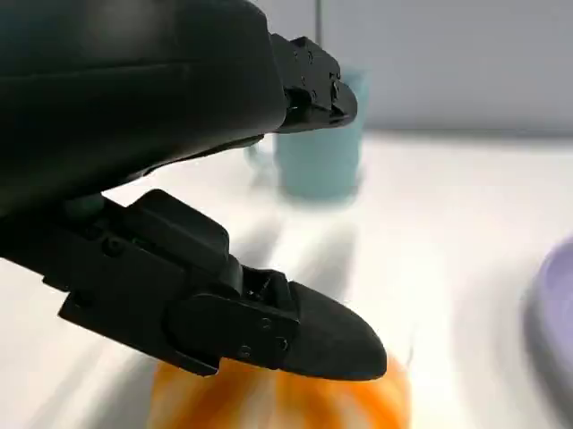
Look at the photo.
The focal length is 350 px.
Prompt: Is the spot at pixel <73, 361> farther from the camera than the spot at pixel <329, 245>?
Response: no

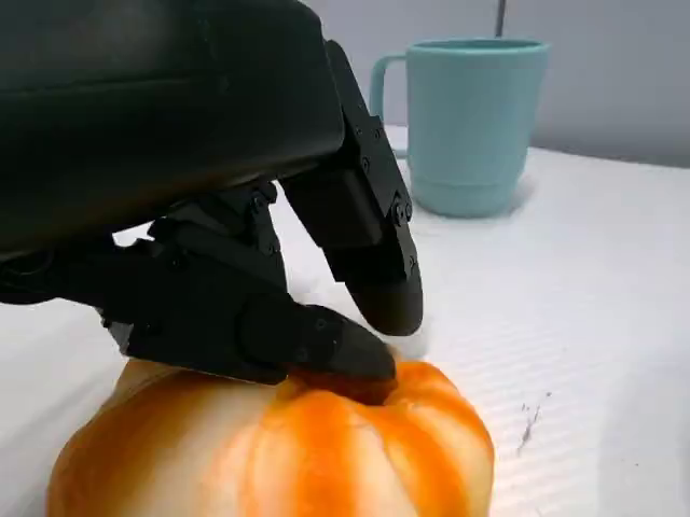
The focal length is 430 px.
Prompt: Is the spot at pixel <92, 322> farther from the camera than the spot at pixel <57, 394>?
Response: yes

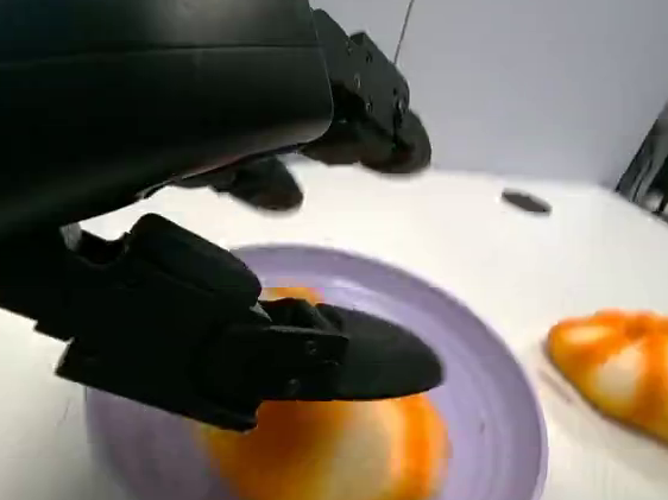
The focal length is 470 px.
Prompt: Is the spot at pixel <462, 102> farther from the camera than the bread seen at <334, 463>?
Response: yes

